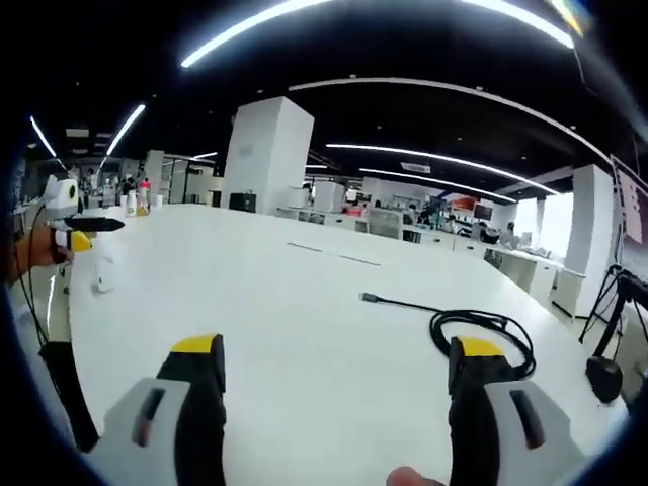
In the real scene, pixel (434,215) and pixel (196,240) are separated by 5887 millimetres, point to point.
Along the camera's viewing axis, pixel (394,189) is 5598 millimetres out.
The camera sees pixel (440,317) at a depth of 264 millimetres.
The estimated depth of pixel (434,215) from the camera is 5426 millimetres.
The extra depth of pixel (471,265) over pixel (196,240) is 201 millimetres.
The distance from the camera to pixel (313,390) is 138 millimetres.
